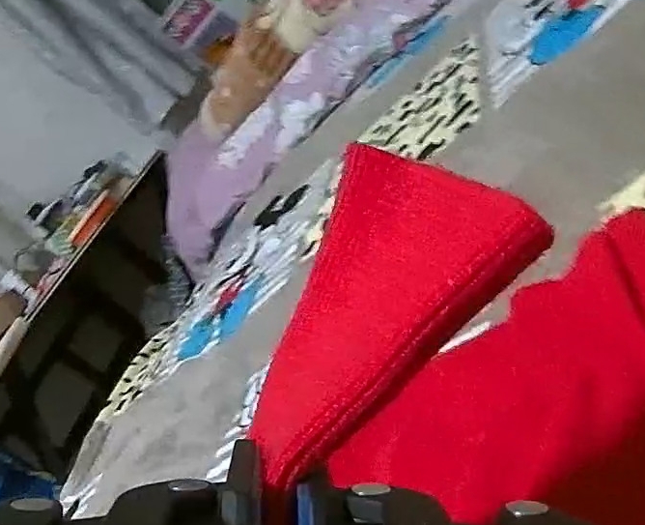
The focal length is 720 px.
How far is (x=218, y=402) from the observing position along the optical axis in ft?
2.179

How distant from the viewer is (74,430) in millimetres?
1934

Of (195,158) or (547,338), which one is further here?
(195,158)

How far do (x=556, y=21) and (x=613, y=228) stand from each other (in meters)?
0.391

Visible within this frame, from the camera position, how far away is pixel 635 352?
25.4 centimetres

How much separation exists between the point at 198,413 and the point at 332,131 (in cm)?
60.7

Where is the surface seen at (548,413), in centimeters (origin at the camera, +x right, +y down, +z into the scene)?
(9.0, 5.8, 26.9)

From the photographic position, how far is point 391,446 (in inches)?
14.01

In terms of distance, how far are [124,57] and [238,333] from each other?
1201 millimetres

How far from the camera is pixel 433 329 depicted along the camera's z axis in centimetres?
12.8

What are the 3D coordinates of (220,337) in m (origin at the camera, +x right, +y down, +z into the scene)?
(-0.120, 0.089, 0.842)

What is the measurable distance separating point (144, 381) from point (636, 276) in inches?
33.42

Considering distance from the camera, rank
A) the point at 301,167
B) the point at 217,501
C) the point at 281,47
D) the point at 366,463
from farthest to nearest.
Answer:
the point at 281,47 → the point at 301,167 → the point at 366,463 → the point at 217,501

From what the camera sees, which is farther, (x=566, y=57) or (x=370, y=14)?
(x=370, y=14)

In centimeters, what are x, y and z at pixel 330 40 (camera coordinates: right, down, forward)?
(1.8, -41.1, 129.1)

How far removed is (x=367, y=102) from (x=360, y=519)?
1.054 meters

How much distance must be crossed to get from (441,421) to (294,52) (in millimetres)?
1130

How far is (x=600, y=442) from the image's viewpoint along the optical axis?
0.782 ft

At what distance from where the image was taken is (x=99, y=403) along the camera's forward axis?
6.727 feet

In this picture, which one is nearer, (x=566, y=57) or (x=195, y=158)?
(x=566, y=57)

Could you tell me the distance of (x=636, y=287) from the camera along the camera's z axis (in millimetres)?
283

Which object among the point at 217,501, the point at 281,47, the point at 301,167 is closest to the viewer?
the point at 217,501

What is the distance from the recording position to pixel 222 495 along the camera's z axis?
9.8cm
